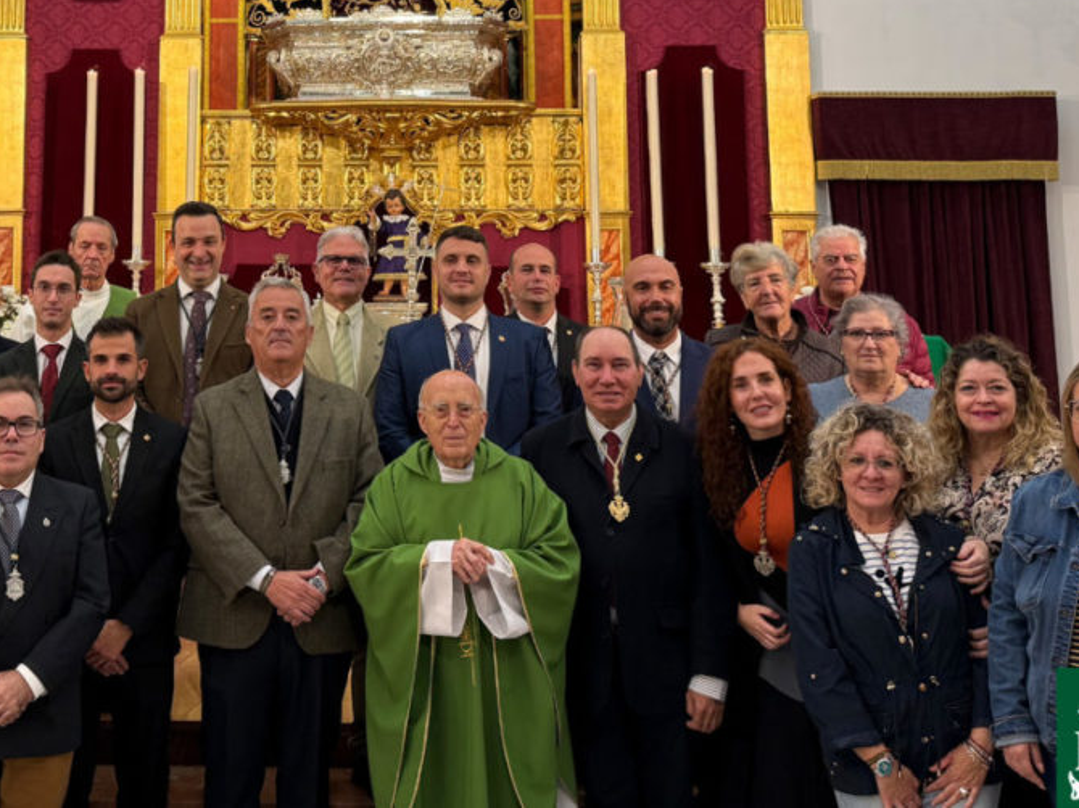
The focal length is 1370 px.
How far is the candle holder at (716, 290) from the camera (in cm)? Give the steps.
Opposite edges: (712, 260), (722, 327)
Physical size ~ 25.8 cm
Size in the image = sqrt((722 - 712)**2 + (327 - 260)**2) = 68 px
Distance = focal length * physical size / size in the image = 1370 * 25.8 / 68 = 519.8 cm
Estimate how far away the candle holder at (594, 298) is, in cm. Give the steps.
Opposite edges: (596, 261), (596, 326)
Physical size ~ 24.0 cm
Size in the image = 326 - 261 = 65 px
Distance = focal length * physical size / size in the image = 1370 * 24.0 / 65 = 505.8 cm
